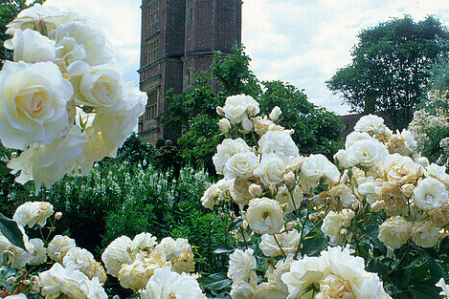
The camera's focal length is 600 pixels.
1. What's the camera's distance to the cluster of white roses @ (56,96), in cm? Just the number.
65.7
